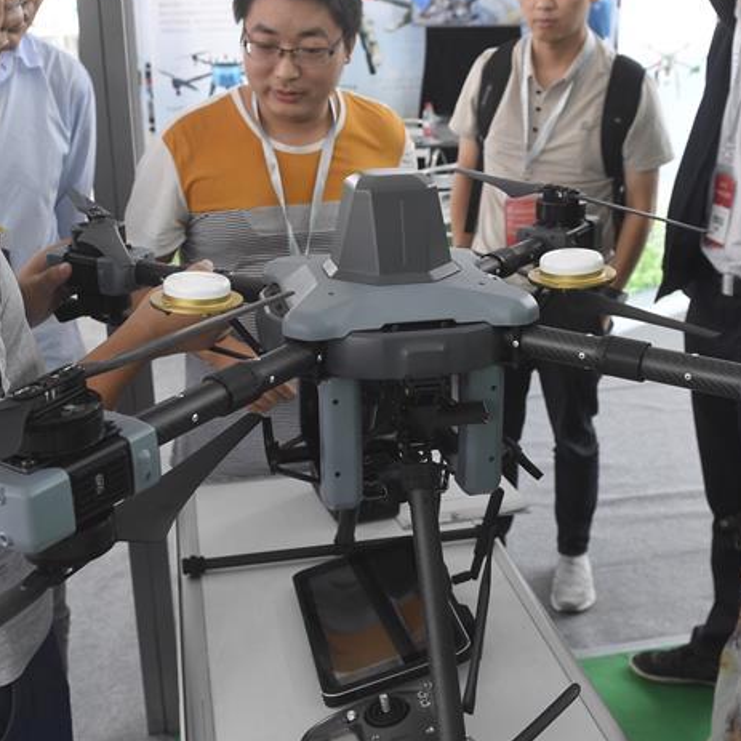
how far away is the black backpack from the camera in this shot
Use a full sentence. In camera coordinates, the black backpack has a depth of 8.0 ft.
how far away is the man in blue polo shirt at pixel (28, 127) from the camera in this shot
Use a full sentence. In camera coordinates, the man in blue polo shirt at pixel (28, 127) has a depth of 6.6 ft.
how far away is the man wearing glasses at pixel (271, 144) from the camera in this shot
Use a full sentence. In camera coordinates, the man wearing glasses at pixel (271, 144) has a depth of 6.2 ft.
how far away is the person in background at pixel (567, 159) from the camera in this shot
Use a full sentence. In camera coordinates, the person in background at pixel (567, 159) has a depth of 8.1 ft.
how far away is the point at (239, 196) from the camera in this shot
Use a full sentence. In camera coordinates, the point at (239, 196) has a depth of 6.1 ft.
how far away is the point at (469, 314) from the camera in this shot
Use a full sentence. In camera coordinates, the point at (469, 314) has a depth of 3.5 ft.
